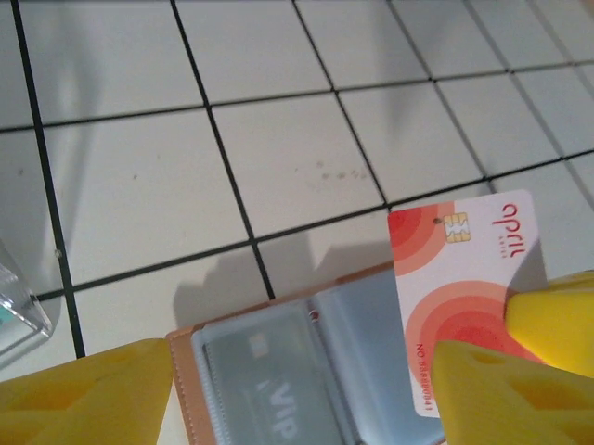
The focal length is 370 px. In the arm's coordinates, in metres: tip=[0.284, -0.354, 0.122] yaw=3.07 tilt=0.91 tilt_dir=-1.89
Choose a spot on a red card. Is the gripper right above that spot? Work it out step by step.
Red card: pixel (455, 287)
Where the gripper would land: (237, 371)
Error right in the image ≈ 0.071 m
Error up in the image ≈ 0.028 m
Image right, in the arm's axes = (cos(yaw), sin(yaw)) = (cos(3.07), sin(3.07)) = (-0.997, 0.072)
Image up, in the arm's axes = (-sin(yaw), cos(yaw)) = (-0.072, -0.997)
Move = error right × image right + error up × image up = 0.071 × (-0.997, 0.072) + 0.028 × (-0.072, -0.997) = (-0.073, -0.023) m
Goal = tip + move = (0.284, -0.354) + (-0.073, -0.023) = (0.211, -0.377) m
Length of the move = √((-0.073)² + (-0.023)²) = 0.077 m
Lined up (within 0.02 m)? 0.077 ≥ 0.02, so no
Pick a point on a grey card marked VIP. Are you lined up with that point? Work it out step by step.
Grey card marked VIP: pixel (269, 370)
Where the gripper would land: (237, 371)
Error right in the image ≈ 0.017 m
Error up in the image ≈ 0.000 m
Image right, in the arm's axes = (cos(yaw), sin(yaw)) = (cos(3.07), sin(3.07)) = (-0.997, 0.072)
Image up, in the arm's axes = (-sin(yaw), cos(yaw)) = (-0.072, -0.997)
Move = error right × image right + error up × image up = 0.017 × (-0.997, 0.072) + 0.000 × (-0.072, -0.997) = (-0.017, 0.001) m
Goal = tip + move = (0.284, -0.354) + (-0.017, 0.001) = (0.267, -0.353) m
Length of the move = √((-0.017)² + 0.001²) = 0.017 m
Lined up (within 0.02 m)? 0.017 < 0.02, so yes
